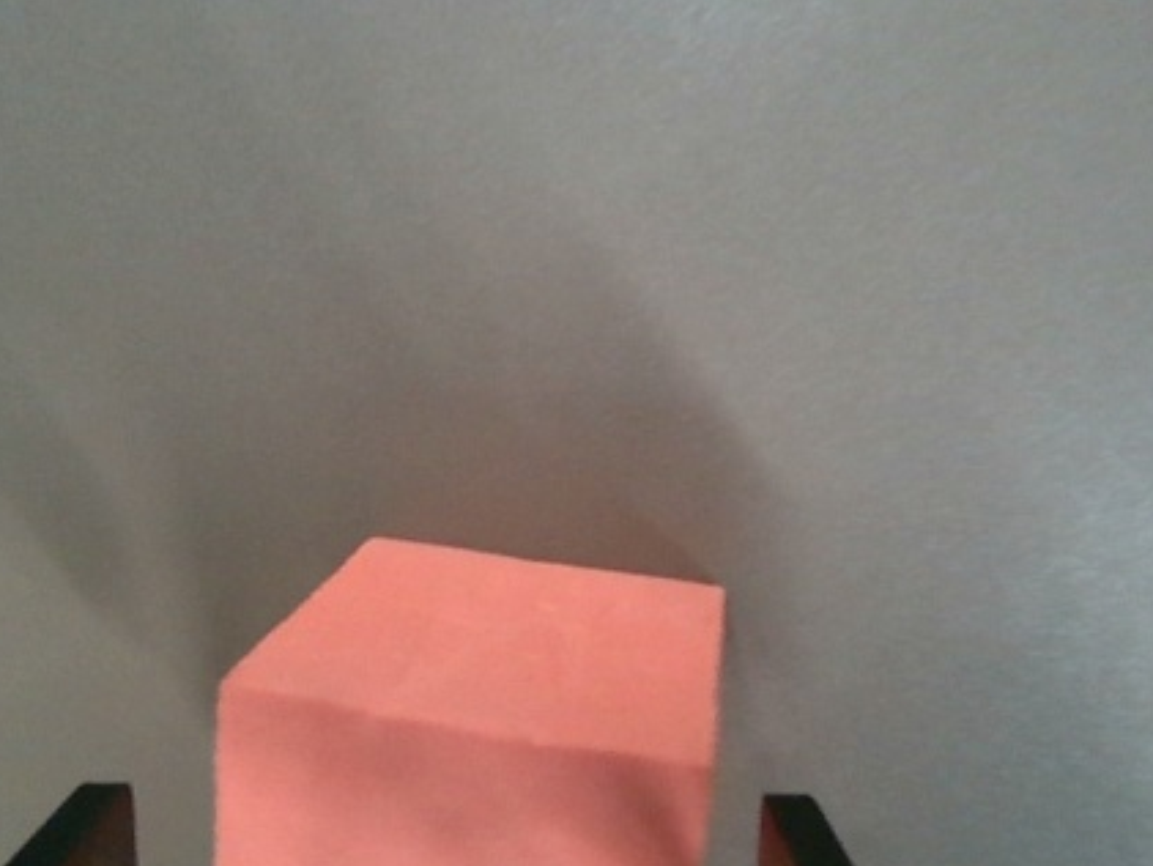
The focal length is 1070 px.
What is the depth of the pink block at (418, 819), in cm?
13.6
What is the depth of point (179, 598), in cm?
19.7
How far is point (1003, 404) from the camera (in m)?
0.16
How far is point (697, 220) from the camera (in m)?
0.17
